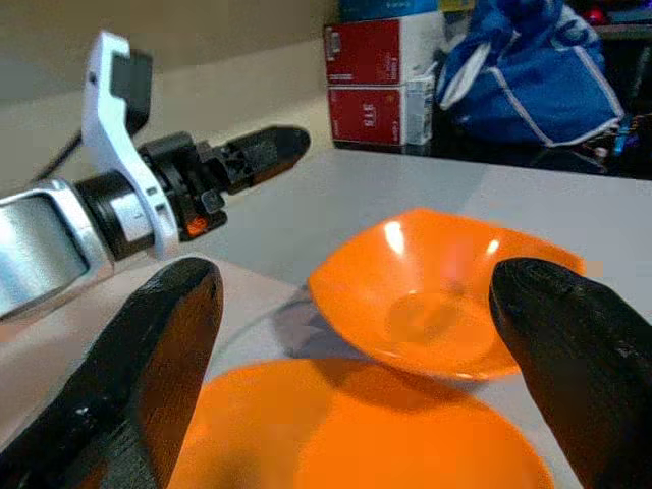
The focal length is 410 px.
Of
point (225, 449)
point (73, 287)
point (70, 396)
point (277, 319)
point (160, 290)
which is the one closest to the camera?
point (70, 396)

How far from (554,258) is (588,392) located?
275mm

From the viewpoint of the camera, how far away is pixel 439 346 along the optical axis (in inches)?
11.84

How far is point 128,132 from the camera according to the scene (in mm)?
217

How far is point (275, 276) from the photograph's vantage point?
16.09 inches

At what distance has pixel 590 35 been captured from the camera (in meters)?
0.647

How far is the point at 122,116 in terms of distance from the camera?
0.207 meters

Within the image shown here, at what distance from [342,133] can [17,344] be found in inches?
23.03

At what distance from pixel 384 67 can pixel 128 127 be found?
55.7cm

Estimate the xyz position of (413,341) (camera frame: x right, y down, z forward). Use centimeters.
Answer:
(6.5, 7.6, 30.9)

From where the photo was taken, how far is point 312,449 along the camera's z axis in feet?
0.779

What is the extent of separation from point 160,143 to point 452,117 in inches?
23.21

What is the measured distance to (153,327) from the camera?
2.63 inches

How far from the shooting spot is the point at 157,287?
0.079 meters

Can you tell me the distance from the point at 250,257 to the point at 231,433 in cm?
22.4

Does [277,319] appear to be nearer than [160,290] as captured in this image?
No

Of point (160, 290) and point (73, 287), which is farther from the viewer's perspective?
point (73, 287)

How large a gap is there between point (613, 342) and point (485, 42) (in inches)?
27.76

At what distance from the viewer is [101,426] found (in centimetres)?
5.3

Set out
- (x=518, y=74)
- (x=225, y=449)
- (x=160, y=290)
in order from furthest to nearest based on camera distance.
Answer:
(x=518, y=74) → (x=225, y=449) → (x=160, y=290)

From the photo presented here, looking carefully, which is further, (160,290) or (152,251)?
(152,251)

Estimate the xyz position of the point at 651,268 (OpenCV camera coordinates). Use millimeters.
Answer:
(278, 24, 351)

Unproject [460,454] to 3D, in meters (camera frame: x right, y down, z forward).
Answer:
(0.072, 0.115, 0.220)
